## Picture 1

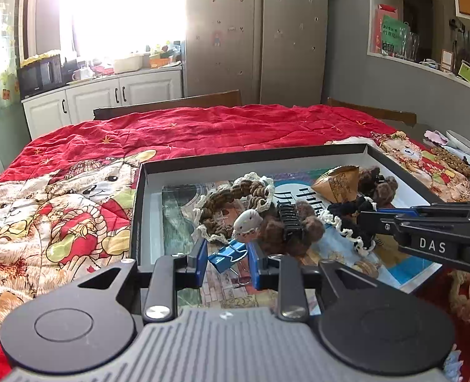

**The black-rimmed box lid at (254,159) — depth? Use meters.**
0.274 metres

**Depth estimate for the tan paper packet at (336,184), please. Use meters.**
0.231 metres

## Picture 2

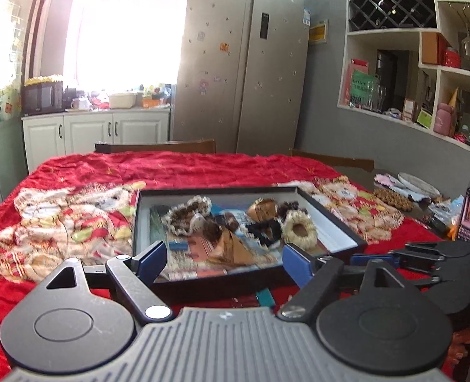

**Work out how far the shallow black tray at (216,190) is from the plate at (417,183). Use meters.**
0.844 metres

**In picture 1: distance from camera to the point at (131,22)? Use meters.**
1.502 metres

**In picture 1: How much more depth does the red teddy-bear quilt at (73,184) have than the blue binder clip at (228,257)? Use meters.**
0.132 metres

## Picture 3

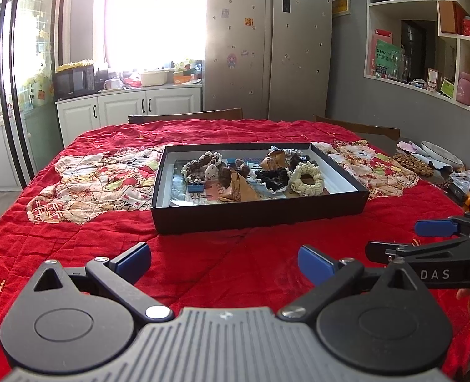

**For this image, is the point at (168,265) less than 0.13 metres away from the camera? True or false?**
false

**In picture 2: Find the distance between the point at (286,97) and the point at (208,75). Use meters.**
0.586 metres

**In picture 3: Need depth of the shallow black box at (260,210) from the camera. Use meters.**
0.297 metres

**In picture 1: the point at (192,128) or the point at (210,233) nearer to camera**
the point at (210,233)

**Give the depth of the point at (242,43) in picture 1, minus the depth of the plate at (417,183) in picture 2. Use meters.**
0.422 metres

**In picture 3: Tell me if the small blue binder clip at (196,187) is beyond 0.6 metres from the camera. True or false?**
false

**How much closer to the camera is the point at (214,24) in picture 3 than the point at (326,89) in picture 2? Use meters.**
0.231 metres

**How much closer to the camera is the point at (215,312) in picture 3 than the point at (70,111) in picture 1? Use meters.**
1.324 metres

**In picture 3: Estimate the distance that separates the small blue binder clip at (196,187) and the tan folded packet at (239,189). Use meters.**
0.074 metres

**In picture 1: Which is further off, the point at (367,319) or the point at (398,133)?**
the point at (398,133)

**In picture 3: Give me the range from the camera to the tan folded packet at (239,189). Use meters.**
0.333 metres

